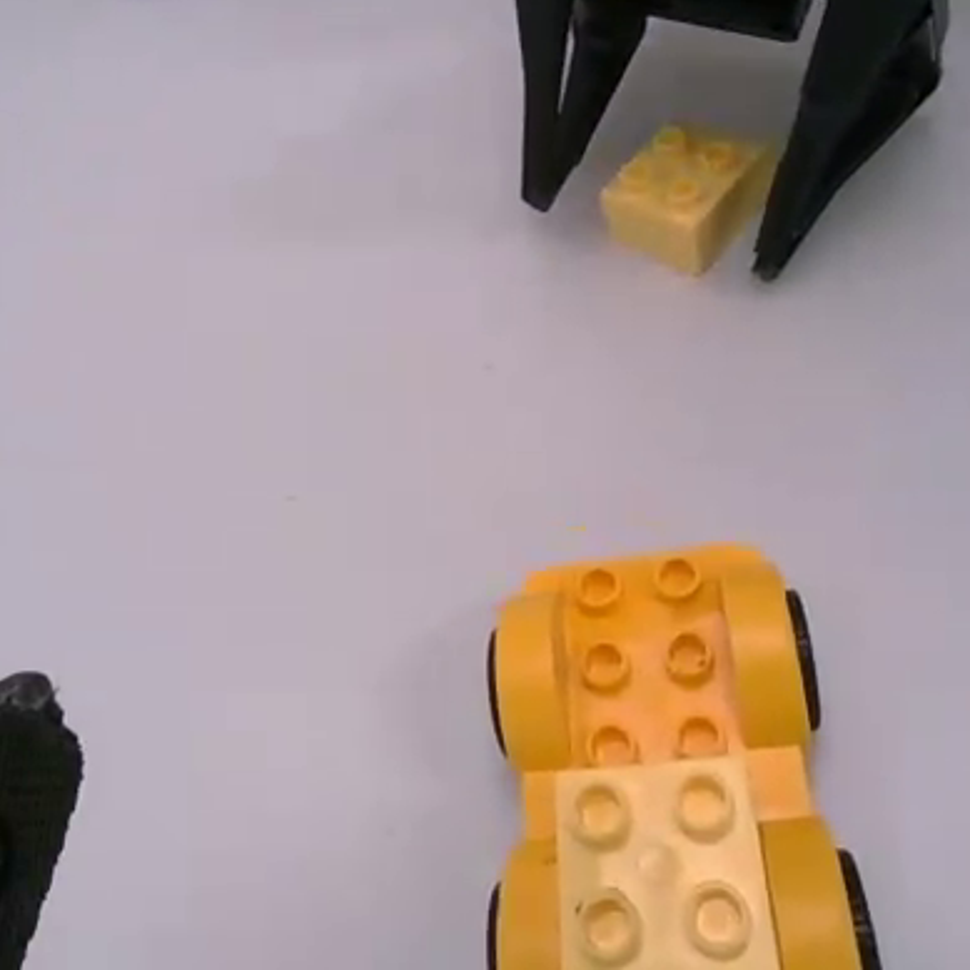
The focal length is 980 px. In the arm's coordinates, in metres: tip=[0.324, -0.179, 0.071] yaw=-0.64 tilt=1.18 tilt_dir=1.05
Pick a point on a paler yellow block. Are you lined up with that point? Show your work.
Paler yellow block: pixel (662, 866)
Where the gripper would land, going straight down: (665, 897)
Error right in the picture ≈ 0.000 m
Error up in the picture ≈ 0.004 m
Picture right, in the arm's axes = (cos(yaw), sin(yaw)) = (cos(-0.64), sin(-0.64)) = (0.802, -0.597)
Picture up, in the arm's axes = (-sin(yaw), cos(yaw)) = (0.597, 0.802)
Move = error right × picture right + error up × picture up = 0.000 × (0.802, -0.597) + 0.004 × (0.597, 0.802) = (0.002, 0.003) m
New position = tip + move = (0.324, -0.179) + (0.002, 0.003) = (0.326, -0.176) m
Distance to move = √(0.002² + 0.003²) = 0.004 m
Lined up (within 0.02 m)? 0.004 < 0.02, so yes
